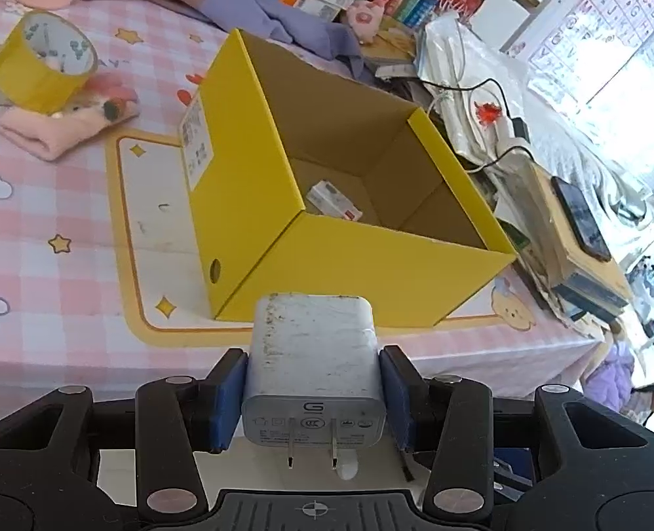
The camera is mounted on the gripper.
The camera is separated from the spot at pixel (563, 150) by 1.487 metres.
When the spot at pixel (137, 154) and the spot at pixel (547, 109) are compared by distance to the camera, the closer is the spot at pixel (137, 154).
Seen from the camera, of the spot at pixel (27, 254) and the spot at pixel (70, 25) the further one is the spot at pixel (70, 25).
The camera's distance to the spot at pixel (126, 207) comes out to 0.343 metres.
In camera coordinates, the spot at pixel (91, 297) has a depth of 0.283 metres.
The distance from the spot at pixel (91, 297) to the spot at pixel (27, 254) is 0.051 metres.
